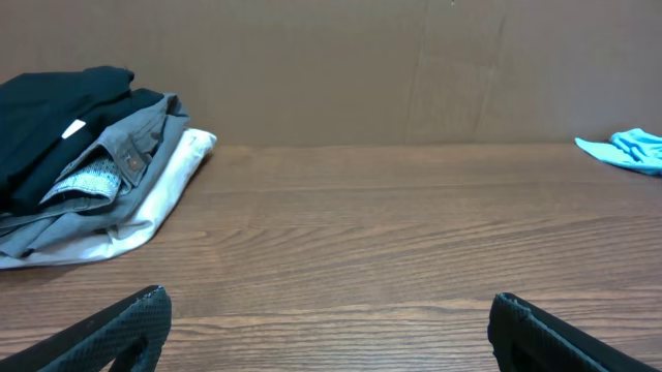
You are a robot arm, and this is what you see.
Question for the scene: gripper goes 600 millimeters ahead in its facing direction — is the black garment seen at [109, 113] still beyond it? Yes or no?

No.

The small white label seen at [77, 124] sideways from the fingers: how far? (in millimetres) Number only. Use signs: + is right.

-261

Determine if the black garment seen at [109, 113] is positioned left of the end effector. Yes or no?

Yes.

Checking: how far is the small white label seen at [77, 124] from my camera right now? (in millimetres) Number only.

341

